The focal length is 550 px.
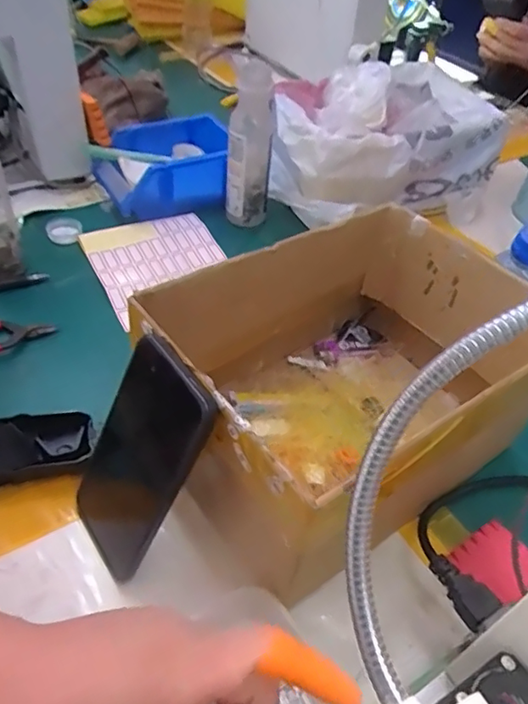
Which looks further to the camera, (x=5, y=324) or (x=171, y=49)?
(x=171, y=49)

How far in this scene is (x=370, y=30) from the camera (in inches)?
39.43

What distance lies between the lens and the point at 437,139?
68.2 cm

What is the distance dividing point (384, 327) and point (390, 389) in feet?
0.220

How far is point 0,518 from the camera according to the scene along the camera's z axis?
396 mm

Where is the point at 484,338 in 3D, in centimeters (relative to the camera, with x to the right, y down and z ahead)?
(4.7, -0.3, 12.1)

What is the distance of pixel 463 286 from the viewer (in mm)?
469

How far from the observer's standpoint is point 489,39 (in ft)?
3.769

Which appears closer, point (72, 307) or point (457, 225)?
point (72, 307)

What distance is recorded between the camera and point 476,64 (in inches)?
46.03

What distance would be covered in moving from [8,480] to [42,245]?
0.313m

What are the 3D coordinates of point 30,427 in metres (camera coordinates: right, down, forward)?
(-0.186, 0.060, 0.433)

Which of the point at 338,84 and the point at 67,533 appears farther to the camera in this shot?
the point at 338,84

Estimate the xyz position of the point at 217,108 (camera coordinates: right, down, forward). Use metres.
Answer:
(-0.101, -0.532, 1.204)

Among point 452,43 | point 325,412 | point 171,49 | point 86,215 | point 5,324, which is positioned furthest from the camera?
point 171,49

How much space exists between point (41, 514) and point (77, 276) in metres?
0.305

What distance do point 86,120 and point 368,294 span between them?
0.483 meters

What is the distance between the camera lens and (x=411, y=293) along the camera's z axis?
50.9 cm

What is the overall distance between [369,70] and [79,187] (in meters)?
0.429

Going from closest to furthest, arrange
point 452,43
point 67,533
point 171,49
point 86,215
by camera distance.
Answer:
point 67,533, point 86,215, point 452,43, point 171,49

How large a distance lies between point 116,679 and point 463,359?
19.9cm

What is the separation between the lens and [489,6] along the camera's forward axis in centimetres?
108.2

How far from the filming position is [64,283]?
608mm
